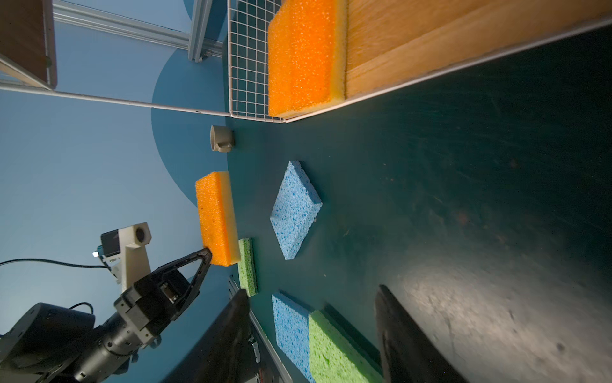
If a cord tied at the lens exactly reached the orange sponge at (307, 28), would it be too short for the green sponge at (245, 280)? Return JSON.
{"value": "yes"}
Suppose both were swapped for identical balls at the same spots. Which ball would appear tinier, the orange sponge at (307, 28) or the green sponge at (245, 280)? Return JSON.
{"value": "the green sponge"}
